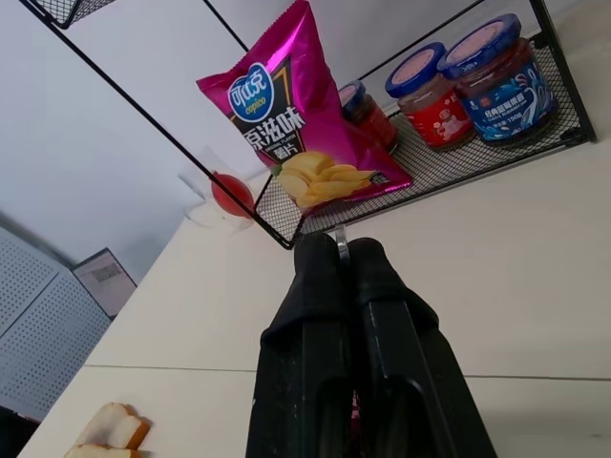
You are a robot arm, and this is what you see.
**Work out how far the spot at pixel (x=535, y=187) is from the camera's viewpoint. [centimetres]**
26.8

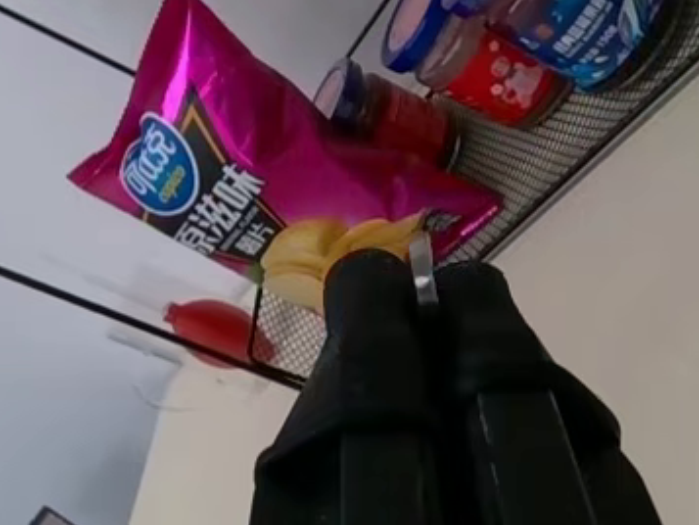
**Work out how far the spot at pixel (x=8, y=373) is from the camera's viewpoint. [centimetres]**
102.8

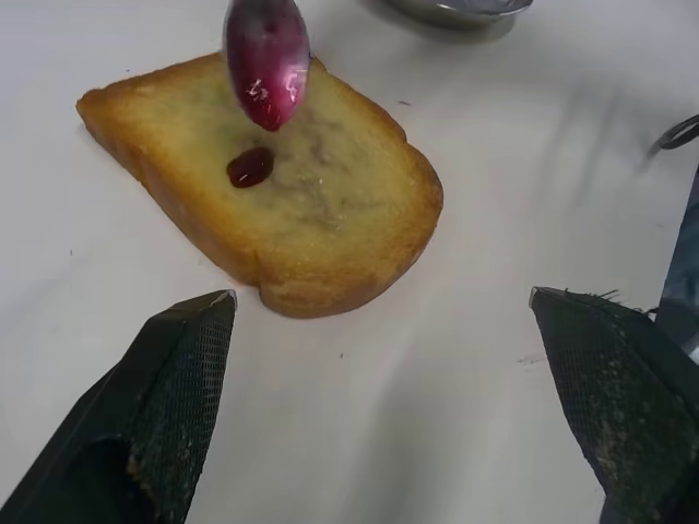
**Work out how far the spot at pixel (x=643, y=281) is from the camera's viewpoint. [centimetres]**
20.9

